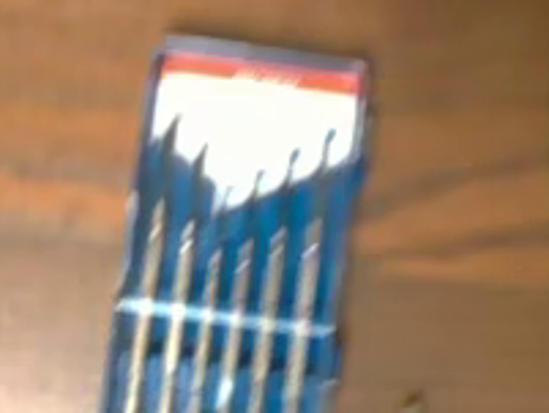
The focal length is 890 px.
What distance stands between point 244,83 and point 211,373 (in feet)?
0.318

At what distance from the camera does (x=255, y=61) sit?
0.984 ft

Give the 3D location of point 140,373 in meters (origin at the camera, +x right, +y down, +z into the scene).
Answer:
(-0.044, 0.055, 0.297)

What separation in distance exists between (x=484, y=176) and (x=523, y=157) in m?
0.015

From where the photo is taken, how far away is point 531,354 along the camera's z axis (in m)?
0.301

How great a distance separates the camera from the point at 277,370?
29.5cm

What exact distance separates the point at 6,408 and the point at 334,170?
0.442ft

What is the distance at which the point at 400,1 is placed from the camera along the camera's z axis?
302 mm

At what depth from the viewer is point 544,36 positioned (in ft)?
0.992

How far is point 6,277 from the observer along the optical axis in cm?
29.9

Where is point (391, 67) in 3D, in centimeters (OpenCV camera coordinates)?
(4.0, -4.8, 30.2)

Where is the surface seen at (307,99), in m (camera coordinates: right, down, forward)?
(0.011, -0.036, 0.298)

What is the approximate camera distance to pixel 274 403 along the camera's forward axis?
29.6 cm

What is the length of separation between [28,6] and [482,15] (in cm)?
15.5

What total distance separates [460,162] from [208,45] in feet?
0.310

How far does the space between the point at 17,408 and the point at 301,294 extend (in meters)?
0.102

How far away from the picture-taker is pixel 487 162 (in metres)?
0.302

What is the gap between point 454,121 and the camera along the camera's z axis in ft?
0.990
